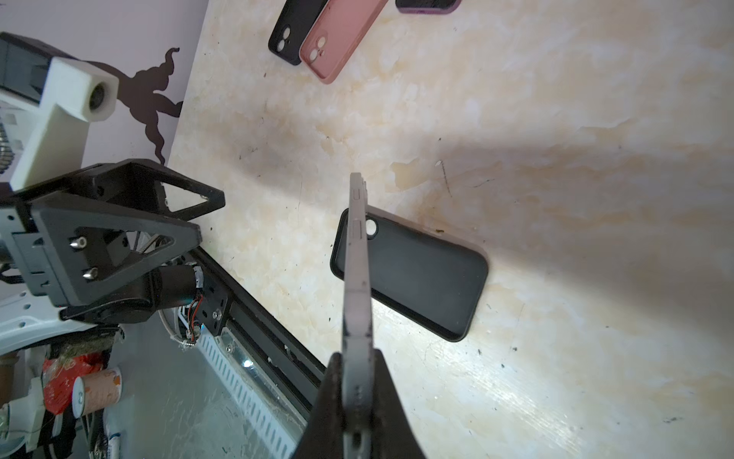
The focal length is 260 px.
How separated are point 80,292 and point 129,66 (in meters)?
0.569

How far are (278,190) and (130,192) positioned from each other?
0.160 meters

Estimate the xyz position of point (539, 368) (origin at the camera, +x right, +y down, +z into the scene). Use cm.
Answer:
(13.4, 10.2, 18.7)

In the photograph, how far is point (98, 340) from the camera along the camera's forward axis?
0.611 metres

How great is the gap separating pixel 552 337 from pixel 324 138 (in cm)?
28.5

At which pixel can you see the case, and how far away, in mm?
(421, 278), 238 mm

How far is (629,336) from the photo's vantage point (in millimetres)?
164

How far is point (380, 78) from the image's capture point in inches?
11.19

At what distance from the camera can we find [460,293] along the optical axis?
218mm

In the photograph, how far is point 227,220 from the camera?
42.1 centimetres

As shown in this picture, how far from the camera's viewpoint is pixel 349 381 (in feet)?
0.213

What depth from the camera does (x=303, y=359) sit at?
30.5cm

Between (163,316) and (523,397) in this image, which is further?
(163,316)

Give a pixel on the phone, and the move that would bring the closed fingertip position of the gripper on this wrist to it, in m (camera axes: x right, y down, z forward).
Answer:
(358, 278), offset (0.002, -0.034, -0.017)

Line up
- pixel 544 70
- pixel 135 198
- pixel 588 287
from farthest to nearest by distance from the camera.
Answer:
pixel 135 198
pixel 544 70
pixel 588 287

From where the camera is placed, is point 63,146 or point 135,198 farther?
point 135,198

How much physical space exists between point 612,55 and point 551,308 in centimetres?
17.3

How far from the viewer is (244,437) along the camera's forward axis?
0.341 m

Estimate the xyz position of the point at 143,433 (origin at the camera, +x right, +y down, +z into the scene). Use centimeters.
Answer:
(-40.9, 39.2, 49.9)
